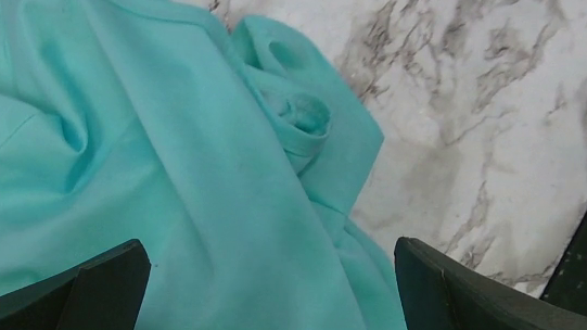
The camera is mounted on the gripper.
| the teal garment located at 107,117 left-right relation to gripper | left |
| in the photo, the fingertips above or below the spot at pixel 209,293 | above |
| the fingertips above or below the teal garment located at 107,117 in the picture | below |
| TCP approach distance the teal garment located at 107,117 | 11 cm |
